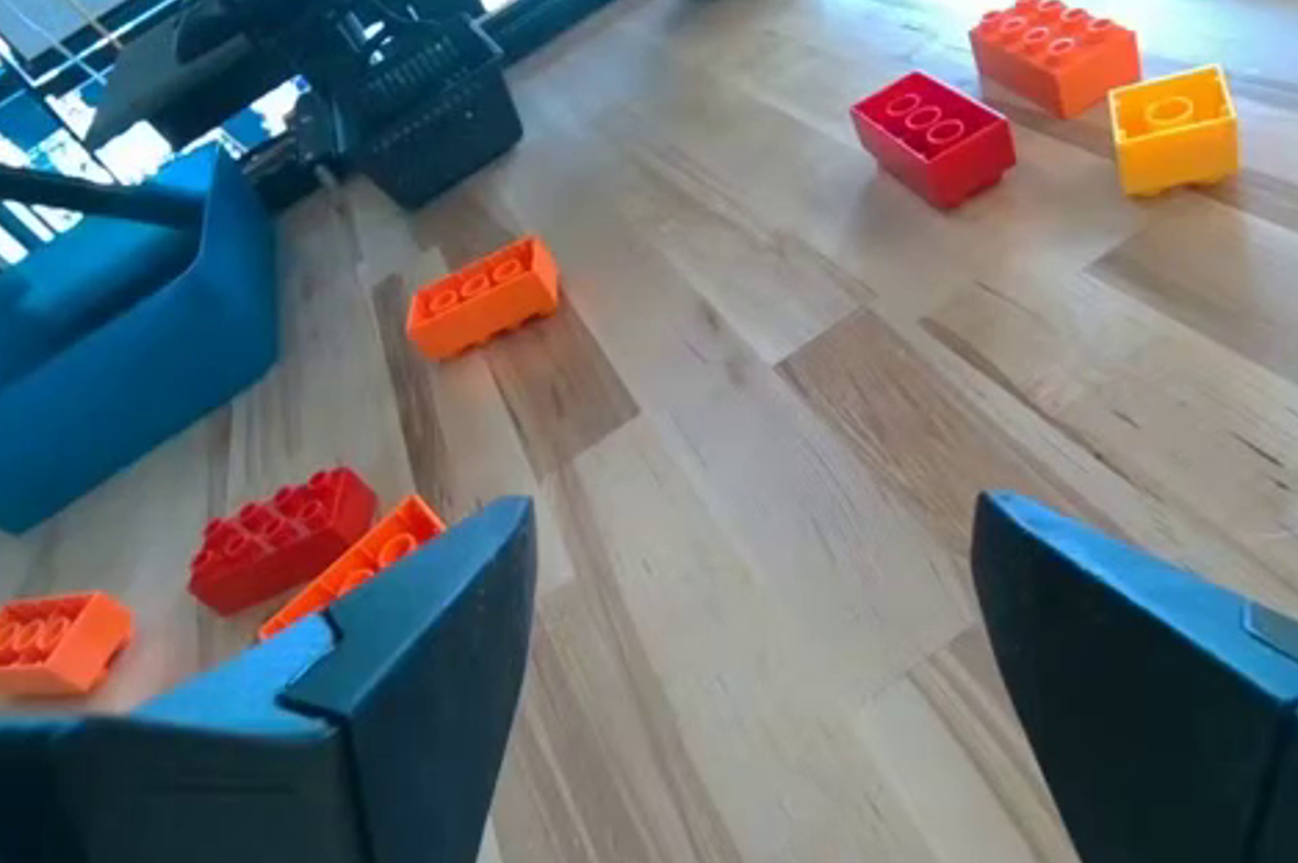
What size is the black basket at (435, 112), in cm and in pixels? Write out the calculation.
Physical size ≈ 10.3 cm
Edge pixels: (352, 155), (500, 53)
Size in pixels = √((500 − 352)² + (155 − 53)²) = 180 px
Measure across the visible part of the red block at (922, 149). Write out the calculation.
Physical size ≈ 3.7 cm
Edge pixels: (899, 179), (964, 96)
Size in pixels = √((964 − 899)² + (179 − 96)²) = 105 px
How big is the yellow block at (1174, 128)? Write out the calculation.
Physical size ≈ 3.5 cm
Edge pixels: (1165, 78), (1185, 184)
Size in pixels = √((1185 − 1165)² + (184 − 78)²) = 108 px
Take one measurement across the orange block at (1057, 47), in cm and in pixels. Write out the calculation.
Physical size ≈ 3.8 cm
Edge pixels: (1033, 98), (1077, 9)
Size in pixels = √((1077 − 1033)² + (98 − 9)²) = 99 px
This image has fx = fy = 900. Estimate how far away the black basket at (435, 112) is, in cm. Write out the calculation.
Distance from the camera = focal length × physical size ÷ size in pixels = 900 × 10.3 ÷ 180 = 51.5 cm
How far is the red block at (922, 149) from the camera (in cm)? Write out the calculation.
Distance from the camera = focal length × physical size ÷ size in pixels = 900 × 3.7 ÷ 105 = 31.7 cm
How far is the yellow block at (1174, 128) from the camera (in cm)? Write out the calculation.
Distance from the camera = focal length × physical size ÷ size in pixels = 900 × 3.5 ÷ 108 = 29.2 cm
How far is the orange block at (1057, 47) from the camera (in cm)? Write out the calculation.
Distance from the camera = focal length × physical size ÷ size in pixels = 900 × 3.8 ÷ 99 = 34.5 cm
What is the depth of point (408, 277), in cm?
47.7
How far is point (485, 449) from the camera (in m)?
0.338
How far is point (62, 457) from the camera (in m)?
0.442
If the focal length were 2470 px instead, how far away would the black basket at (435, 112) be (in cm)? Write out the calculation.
Distance from the camera = focal length × physical size ÷ size in pixels = 2470 × 10.3 ÷ 180 = 141.3 cm
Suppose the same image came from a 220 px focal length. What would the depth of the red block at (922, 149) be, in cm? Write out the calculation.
Distance from the camera = focal length × physical size ÷ size in pixels = 220 × 3.7 ÷ 105 = 7.8 cm
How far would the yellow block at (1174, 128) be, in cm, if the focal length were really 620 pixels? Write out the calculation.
Distance from the camera = focal length × physical size ÷ size in pixels = 620 × 3.5 ÷ 108 = 20.1 cm
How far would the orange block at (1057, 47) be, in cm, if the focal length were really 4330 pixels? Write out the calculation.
Distance from the camera = focal length × physical size ÷ size in pixels = 4330 × 3.8 ÷ 99 = 166.2 cm
